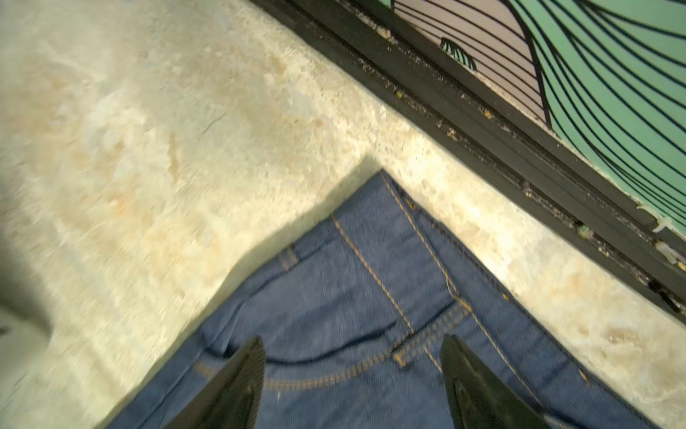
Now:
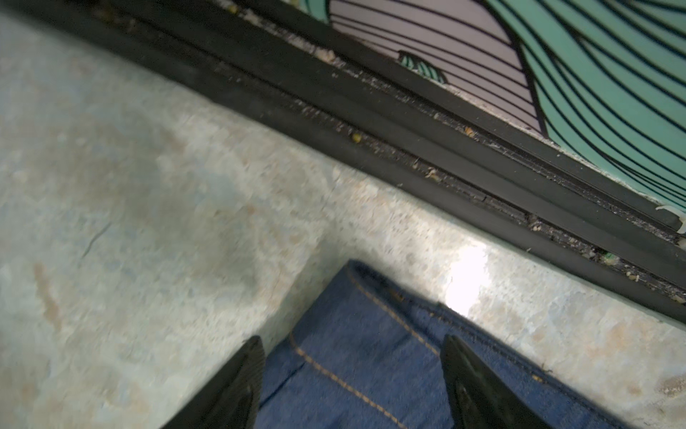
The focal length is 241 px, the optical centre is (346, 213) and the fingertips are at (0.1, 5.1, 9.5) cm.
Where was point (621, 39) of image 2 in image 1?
[602, 48]
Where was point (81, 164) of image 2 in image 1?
[216, 70]
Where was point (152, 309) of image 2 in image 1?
[238, 180]
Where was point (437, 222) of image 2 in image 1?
[449, 160]
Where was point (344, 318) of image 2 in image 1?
[372, 207]
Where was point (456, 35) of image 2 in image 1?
[486, 28]
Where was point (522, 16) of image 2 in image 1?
[533, 16]
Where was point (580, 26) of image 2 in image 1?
[574, 30]
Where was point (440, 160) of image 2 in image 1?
[460, 123]
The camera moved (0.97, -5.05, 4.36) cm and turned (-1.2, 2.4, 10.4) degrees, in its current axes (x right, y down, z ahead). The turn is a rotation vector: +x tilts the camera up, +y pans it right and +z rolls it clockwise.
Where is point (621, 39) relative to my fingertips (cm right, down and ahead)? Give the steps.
In image 1: (602, 48)
Lens distortion: small
Corrected for the turn = (602, 48) rotated by (1.2, -2.4, -10.4) degrees = (552, 5)
Shift in x = 552 - 621 = -69 px
Pixels from centre = 552 - 346 = 206 px
Depth = (focal length * move right - pixels from centre * move ahead) / shift = (241 * 0.97 - 206 * 4.36) / (-69) = (233.77 - 898.16) / (-69) = -664.39 / (-69) = 9.6 cm
Right of the camera ~ 11.1 cm
Down from the camera ~ -6.5 cm
Offset = (right, down, depth) - fingertips = (11.1, -6.5, 9.6) - (0.1, 5.1, 9.5) = (11.0, -11.6, 0.1) cm
Is that point where the fingertips would close? no
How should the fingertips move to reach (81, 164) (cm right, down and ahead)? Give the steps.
In image 1: (216, 70)
Lens distortion: small
Corrected for the turn = (216, 70) rotated by (1.2, -2.4, -10.4) degrees = (176, 87)
Shift in x = 176 - 81 = 95 px
Pixels from centre = 176 - 346 = -170 px
Depth = (focal length * move right - pixels from centre * move ahead) / shift = (241 * 0.97 - (-170) * 4.36) / 95 = (233.77 - (-741.2)) / 95 = 974.97 / 95 = 10.3 cm
Right of the camera ~ -11.4 cm
Down from the camera ~ -1.9 cm
Offset = (right, down, depth) - fingertips = (-11.4, -1.9, 10.3) - (0.1, 5.1, 9.5) = (-11.5, -7.0, 0.8) cm
Is that point where the fingertips would close? no
